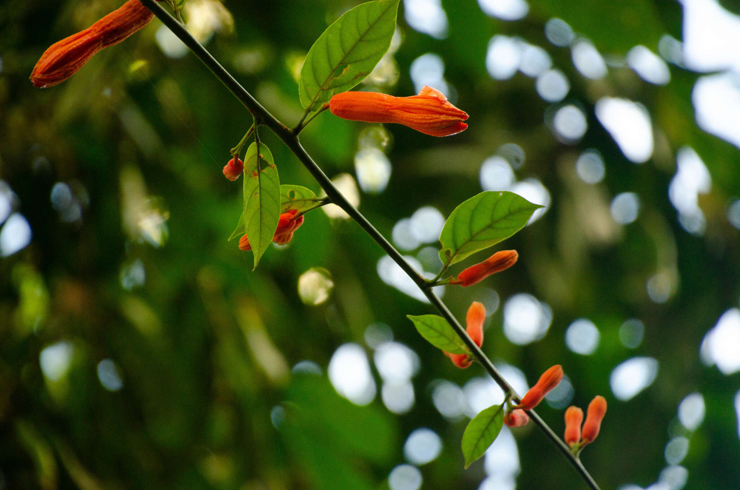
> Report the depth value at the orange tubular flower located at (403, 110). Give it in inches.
10
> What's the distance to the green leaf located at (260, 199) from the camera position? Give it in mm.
232
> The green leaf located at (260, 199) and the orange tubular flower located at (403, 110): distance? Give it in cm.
6
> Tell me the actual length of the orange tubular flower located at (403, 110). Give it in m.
0.05
